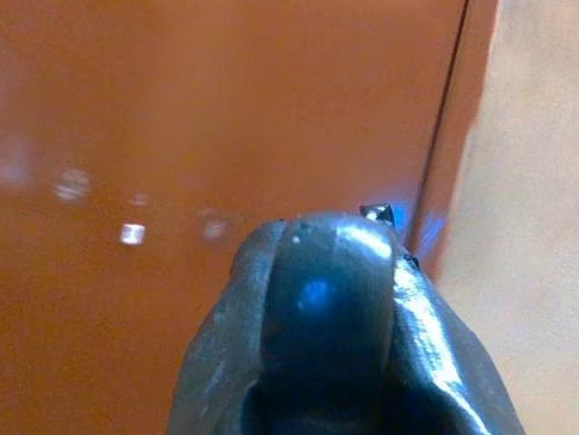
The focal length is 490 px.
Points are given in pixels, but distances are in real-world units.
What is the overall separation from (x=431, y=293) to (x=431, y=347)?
1.0 cm

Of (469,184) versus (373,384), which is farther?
(469,184)

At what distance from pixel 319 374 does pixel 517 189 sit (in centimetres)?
67.4

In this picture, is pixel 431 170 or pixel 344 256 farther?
pixel 431 170

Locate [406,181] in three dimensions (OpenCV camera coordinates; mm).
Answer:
(167, -53, 691)

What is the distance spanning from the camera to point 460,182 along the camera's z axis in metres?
0.671

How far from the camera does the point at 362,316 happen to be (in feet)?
0.188

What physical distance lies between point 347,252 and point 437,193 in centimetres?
64.8

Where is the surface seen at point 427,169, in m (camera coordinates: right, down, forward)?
(0.201, -0.071, 0.702)

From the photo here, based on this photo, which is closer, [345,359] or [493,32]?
[345,359]

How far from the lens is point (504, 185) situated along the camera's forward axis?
2.171ft

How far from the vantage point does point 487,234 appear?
656 millimetres

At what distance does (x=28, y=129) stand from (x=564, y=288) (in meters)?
0.875

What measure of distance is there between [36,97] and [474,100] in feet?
2.390

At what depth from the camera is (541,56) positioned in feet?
2.213

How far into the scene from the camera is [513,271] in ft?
2.096

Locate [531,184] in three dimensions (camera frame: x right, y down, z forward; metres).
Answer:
(0.327, -0.045, 0.652)

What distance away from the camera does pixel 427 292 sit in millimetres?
70

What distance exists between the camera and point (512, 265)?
25.24 inches

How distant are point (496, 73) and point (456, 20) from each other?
9.9 centimetres

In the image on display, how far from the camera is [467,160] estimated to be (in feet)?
2.211
